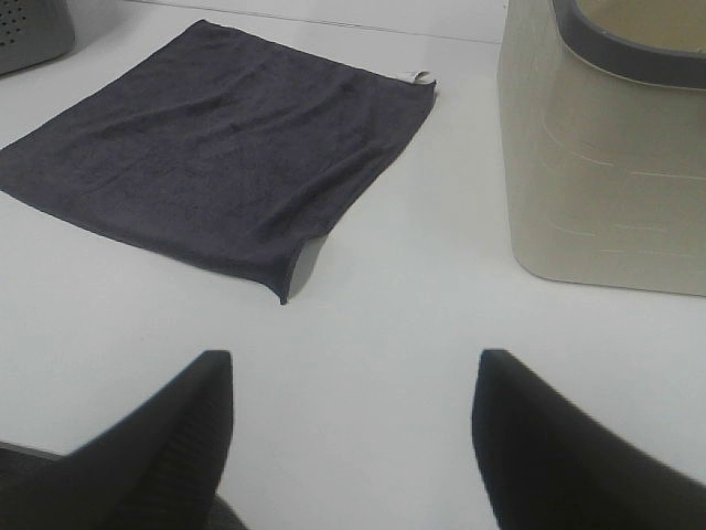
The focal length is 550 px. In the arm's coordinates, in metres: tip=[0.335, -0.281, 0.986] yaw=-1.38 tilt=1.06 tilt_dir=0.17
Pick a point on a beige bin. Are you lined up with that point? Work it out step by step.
Beige bin: at (607, 165)
Where the gripper would land if it went straight down: below the image
Gap right in the image ≈ 0.160 m
Gap up in the image ≈ 0.197 m
Image right, in the arm's axes = (cos(yaw), sin(yaw)) = (cos(-1.38), sin(-1.38)) = (0.190, -0.982)
Image up, in the arm's axes = (-sin(yaw), cos(yaw)) = (0.982, 0.190)
Move = gap right × image right + gap up × image up = 0.160 × (0.190, -0.982) + 0.197 × (0.982, 0.190) = (0.224, -0.120) m
Target = tip + move = (0.335, -0.281) + (0.224, -0.120) = (0.559, -0.401) m
Length of the move = √(0.224² + (-0.120)²) = 0.254 m
Lined up (within 0.02 m)? 0.254 ≥ 0.02, so no
